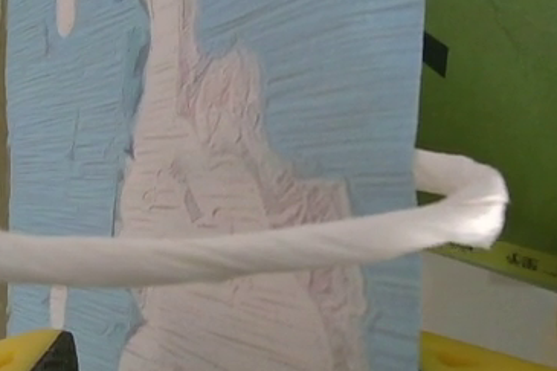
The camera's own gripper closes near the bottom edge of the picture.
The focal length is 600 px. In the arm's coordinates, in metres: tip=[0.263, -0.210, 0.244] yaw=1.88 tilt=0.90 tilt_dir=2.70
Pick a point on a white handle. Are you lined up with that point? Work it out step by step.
White handle: at (299, 252)
Spot straight below the gripper: (223, 360)
Gap right in the image: about -0.006 m, ignoring height (the point only appears right of the landing spot because of the viewpoint)
Gap up in the image: about 0.018 m
Image right, in the arm's axes = (cos(yaw), sin(yaw)) = (cos(1.88), sin(1.88)) = (-0.304, 0.953)
Image up, in the arm's axes = (-sin(yaw), cos(yaw)) = (-0.953, -0.304)
Move = gap right * image right + gap up * image up = -0.006 * (-0.304, 0.953) + 0.018 * (-0.953, -0.304) = (-0.015, -0.011) m
Goal = tip + move = (0.263, -0.210) + (-0.015, -0.011) = (0.248, -0.221) m
Distance to move = sqrt((-0.015)^2 + (-0.011)^2) = 0.019 m
Lined up (within 0.02 m)? 0.019 < 0.02, so yes
